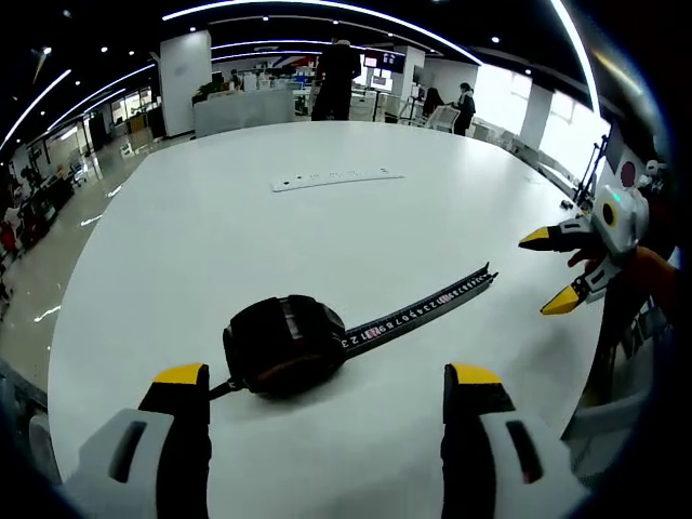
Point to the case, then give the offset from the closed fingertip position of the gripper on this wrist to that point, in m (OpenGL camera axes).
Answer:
(282, 344), offset (-0.034, 0.014, -0.005)

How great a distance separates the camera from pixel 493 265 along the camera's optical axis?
1.013ft

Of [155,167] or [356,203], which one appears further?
[155,167]

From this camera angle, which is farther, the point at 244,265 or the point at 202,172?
the point at 202,172

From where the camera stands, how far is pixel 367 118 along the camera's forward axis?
347.2cm

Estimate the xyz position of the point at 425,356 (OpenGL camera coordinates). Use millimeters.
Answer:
(88, -90, -204)

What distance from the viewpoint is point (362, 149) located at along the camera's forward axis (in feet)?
2.003

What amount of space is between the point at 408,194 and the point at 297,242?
0.261 m

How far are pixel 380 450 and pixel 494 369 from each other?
0.152 meters

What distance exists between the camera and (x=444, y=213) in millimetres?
398

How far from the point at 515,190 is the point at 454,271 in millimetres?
640

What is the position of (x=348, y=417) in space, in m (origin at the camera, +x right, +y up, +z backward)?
(0.009, -0.127, -0.161)

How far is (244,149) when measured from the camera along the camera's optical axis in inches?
22.22

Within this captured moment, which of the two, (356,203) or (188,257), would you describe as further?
(356,203)

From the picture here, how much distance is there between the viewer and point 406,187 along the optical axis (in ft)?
1.488

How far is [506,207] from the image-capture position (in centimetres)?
48.3

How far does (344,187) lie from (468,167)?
55.7 cm

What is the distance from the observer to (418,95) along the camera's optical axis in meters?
3.268
